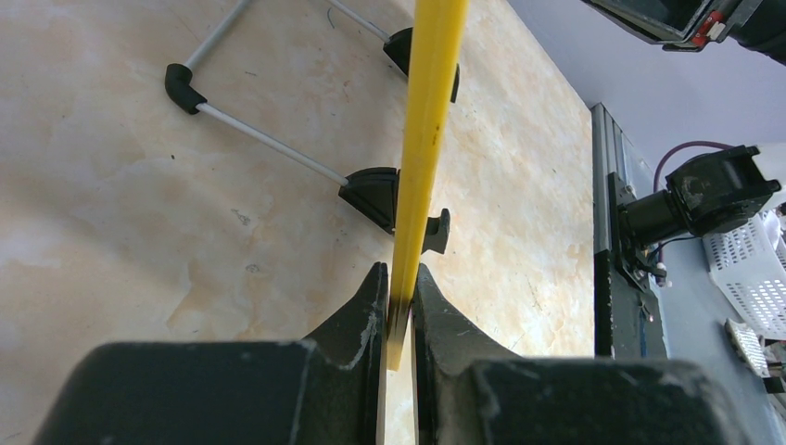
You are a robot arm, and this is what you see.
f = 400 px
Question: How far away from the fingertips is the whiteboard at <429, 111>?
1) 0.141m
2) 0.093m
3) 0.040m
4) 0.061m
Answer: 2

